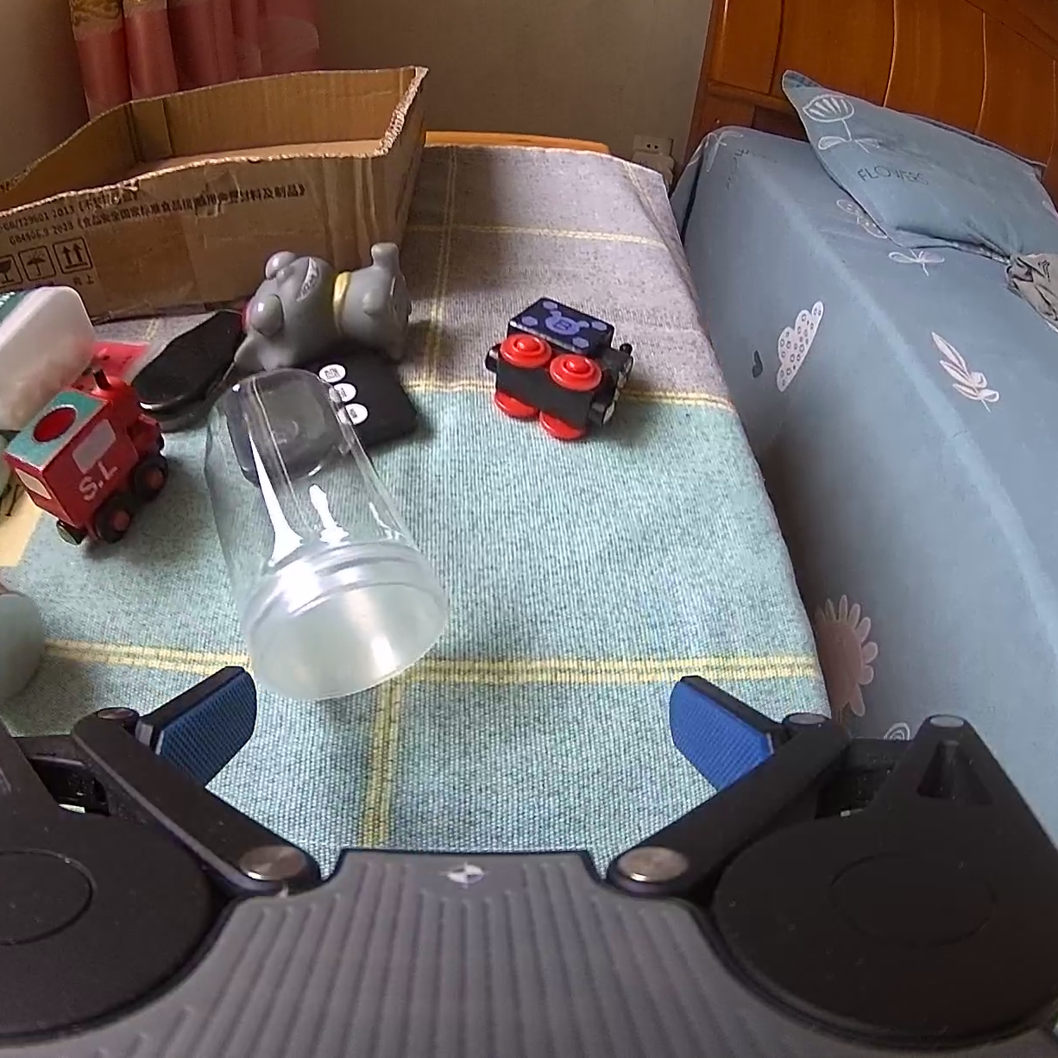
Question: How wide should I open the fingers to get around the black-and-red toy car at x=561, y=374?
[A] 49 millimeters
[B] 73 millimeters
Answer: [A]

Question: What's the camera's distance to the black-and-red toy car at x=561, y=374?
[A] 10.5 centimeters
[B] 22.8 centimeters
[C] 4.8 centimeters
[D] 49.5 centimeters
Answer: [B]

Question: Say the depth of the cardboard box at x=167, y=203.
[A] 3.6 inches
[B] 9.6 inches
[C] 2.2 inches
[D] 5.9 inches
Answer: [B]

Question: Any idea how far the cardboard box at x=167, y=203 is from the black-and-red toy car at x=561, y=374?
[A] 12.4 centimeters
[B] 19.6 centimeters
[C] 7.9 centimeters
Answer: [B]

